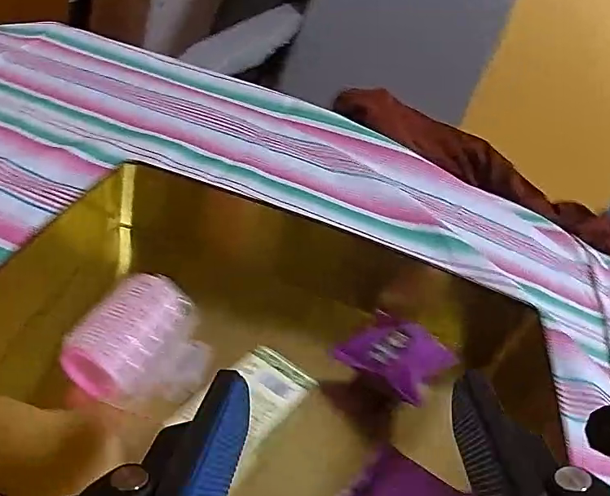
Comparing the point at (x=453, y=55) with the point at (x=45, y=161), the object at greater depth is the point at (x=453, y=55).
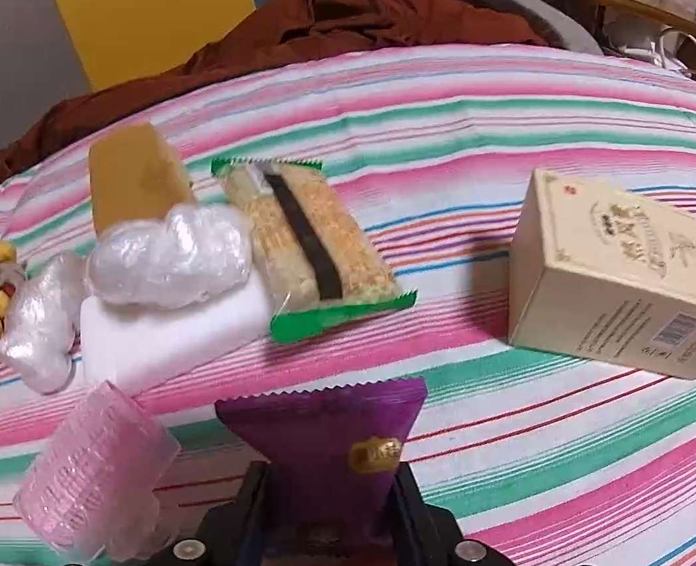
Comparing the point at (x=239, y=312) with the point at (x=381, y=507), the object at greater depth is the point at (x=239, y=312).
